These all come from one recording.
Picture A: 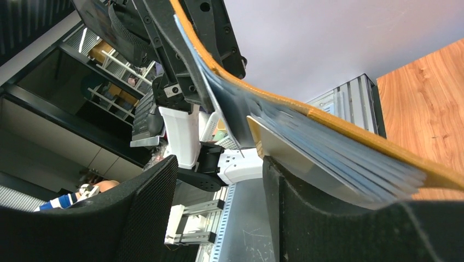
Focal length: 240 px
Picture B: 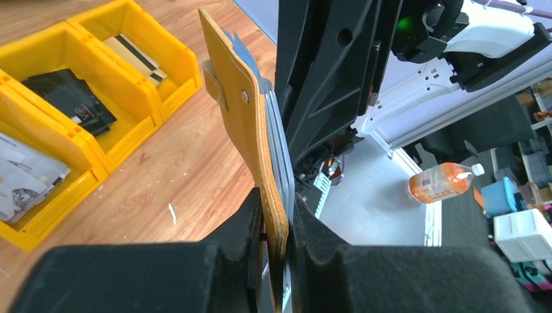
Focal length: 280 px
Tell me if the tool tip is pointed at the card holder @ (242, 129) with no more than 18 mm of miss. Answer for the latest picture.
No.
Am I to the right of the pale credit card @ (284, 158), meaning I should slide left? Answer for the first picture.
No.
